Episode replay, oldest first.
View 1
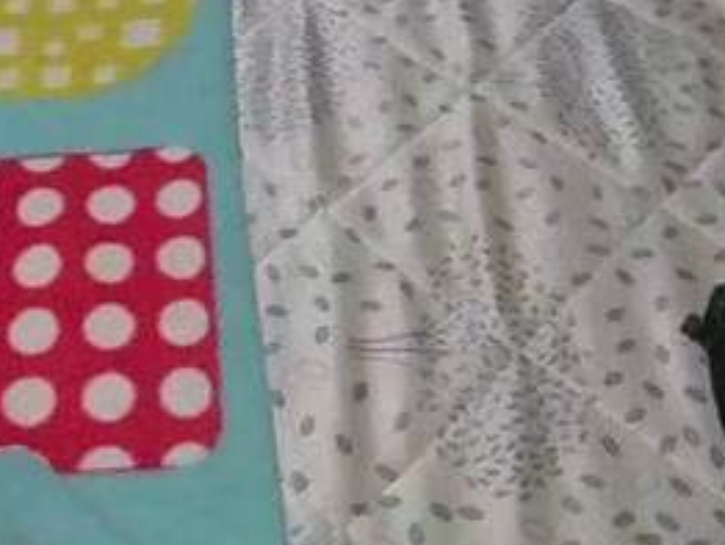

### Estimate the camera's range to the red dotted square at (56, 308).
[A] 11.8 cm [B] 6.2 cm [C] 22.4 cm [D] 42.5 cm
[D] 42.5 cm

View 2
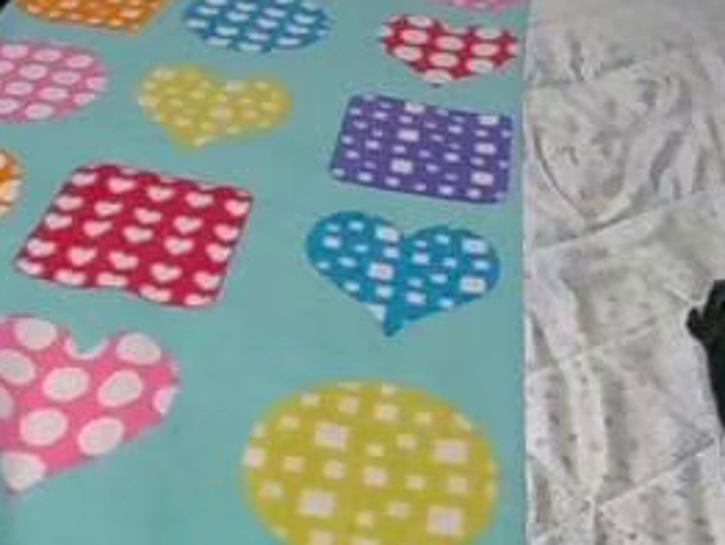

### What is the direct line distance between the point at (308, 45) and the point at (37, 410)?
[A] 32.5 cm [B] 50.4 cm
[B] 50.4 cm

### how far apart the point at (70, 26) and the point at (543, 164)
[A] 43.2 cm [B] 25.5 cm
[A] 43.2 cm

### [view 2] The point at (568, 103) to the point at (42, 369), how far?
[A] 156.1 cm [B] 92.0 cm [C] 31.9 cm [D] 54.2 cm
[D] 54.2 cm

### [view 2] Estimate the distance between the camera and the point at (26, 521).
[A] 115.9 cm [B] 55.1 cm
[B] 55.1 cm

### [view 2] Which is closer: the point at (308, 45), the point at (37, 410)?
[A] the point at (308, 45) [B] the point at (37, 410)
[B] the point at (37, 410)

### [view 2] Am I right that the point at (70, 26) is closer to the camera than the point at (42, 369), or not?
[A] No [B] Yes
[A] No

